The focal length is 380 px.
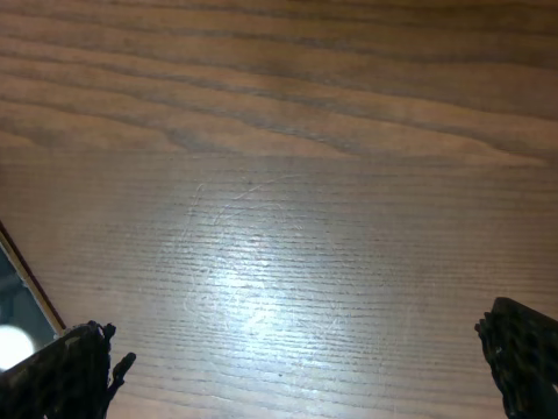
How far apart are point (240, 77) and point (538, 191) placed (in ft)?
0.573

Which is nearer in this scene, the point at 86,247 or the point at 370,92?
the point at 370,92

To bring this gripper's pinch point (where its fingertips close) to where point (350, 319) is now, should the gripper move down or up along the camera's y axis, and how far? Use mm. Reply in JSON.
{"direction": "down", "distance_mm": 33}

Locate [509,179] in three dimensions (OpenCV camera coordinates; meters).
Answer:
(0.127, -0.016, 0.204)

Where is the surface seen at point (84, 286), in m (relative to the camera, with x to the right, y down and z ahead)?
(-0.124, 0.049, 0.241)

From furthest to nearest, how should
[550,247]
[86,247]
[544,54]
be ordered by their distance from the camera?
[86,247] > [550,247] > [544,54]

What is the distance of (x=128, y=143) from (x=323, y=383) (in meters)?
0.192

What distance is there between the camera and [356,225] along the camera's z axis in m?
0.217

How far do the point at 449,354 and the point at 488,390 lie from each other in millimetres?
38

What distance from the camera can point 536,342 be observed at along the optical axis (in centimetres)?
7.5

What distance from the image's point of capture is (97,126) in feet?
0.702

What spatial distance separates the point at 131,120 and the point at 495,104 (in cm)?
19.7

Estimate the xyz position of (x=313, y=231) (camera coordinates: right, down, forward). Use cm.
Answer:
(2.0, 1.2, 22.0)

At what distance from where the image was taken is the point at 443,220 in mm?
213

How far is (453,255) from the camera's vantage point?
21.7 cm

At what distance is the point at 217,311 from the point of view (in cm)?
23.8

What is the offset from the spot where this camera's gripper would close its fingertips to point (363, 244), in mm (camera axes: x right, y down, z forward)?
(49, -14, 125)

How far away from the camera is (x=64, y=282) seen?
0.241m

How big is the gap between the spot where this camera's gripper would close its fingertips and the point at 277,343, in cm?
15.5

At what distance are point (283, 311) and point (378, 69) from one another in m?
0.150

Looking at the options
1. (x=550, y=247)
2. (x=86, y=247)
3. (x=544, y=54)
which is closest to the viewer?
(x=544, y=54)

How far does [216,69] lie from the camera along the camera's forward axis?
0.660 feet

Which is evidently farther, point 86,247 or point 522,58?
point 86,247

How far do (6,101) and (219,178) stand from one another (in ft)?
0.422

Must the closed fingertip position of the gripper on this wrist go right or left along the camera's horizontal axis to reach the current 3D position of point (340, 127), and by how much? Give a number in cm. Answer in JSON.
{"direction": "right", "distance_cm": 3.2}

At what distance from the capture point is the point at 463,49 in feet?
0.621

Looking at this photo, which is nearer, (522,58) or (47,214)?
(522,58)
